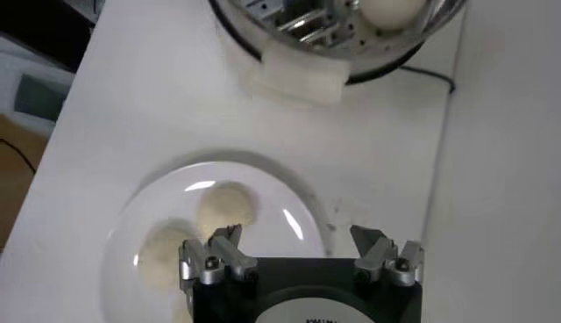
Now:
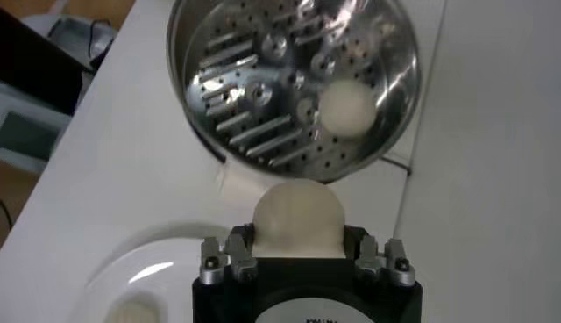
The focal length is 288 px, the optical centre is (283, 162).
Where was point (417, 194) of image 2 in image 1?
[460, 111]
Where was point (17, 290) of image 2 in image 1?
[55, 220]
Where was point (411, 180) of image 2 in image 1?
[454, 97]
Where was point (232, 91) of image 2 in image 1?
out of view
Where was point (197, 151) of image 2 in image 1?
[222, 74]
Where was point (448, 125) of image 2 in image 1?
[492, 35]
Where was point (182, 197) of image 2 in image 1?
[210, 122]
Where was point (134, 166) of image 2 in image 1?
[157, 92]
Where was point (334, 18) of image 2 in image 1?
out of view
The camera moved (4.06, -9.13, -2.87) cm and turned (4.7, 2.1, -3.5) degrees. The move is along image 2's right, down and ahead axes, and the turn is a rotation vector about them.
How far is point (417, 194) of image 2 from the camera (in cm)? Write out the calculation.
Same point in image 1: (460, 111)
Lens distortion: small
Corrected for the turn = (460, 111) rotated by (-4.7, -2.1, 3.5) degrees = (446, 146)
Shift in y = 146 - 194 = -48 px
Pixels from centre = 146 - 162 = -16 px
Depth = (focal length * move down - pixels from centre * move ahead) / shift = (288 * (-9.13) - (-16) * (-2.87)) / (-48) = (-2629.44 - 45.92) / (-48) = -2675.36 / (-48) = 55.7 cm
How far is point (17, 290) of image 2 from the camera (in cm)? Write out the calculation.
Same point in image 1: (55, 220)
Lens distortion: small
Corrected for the turn = (55, 220) rotated by (-4.7, -2.1, 3.5) degrees = (29, 232)
Shift in y = 232 - 290 = -58 px
Pixels from centre = 232 - 162 = 70 px
Depth = (focal length * move down - pixels from centre * move ahead) / shift = (288 * (-9.13) - 70 * (-2.87)) / (-58) = (-2629.44 - (-200.9)) / (-58) = -2428.54 / (-58) = 41.9 cm
